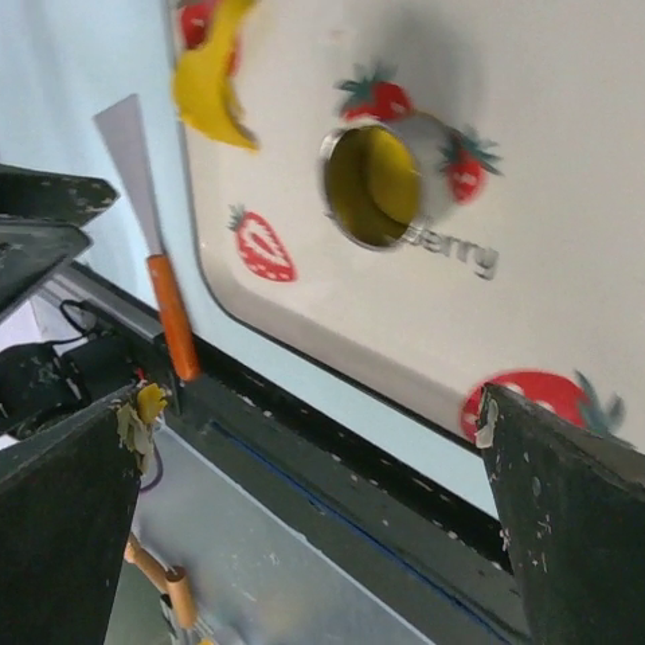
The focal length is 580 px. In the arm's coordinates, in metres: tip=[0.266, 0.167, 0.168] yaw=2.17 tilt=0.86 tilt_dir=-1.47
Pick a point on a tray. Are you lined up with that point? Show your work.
Tray: at (613, 285)
Where the gripper would land if it went straight down: (571, 243)
Error right in the picture ≈ 0.020 m
Error up in the picture ≈ -0.013 m
Picture right, in the arm's axes = (cos(yaw), sin(yaw)) = (cos(2.17), sin(2.17)) = (-0.564, 0.826)
Picture up, in the arm's axes = (-sin(yaw), cos(yaw)) = (-0.826, -0.564)
Move = error right · picture right + error up · picture up = 0.020 · (-0.564, 0.826) + (-0.013) · (-0.826, -0.564) = (-0.001, 0.024) m
Goal = tip + move = (0.266, 0.167) + (-0.001, 0.024) = (0.265, 0.191) m
Distance to move = √((-0.001)² + 0.024²) = 0.024 m
Lined up (within 0.02 m)? 0.024 ≥ 0.02, so no
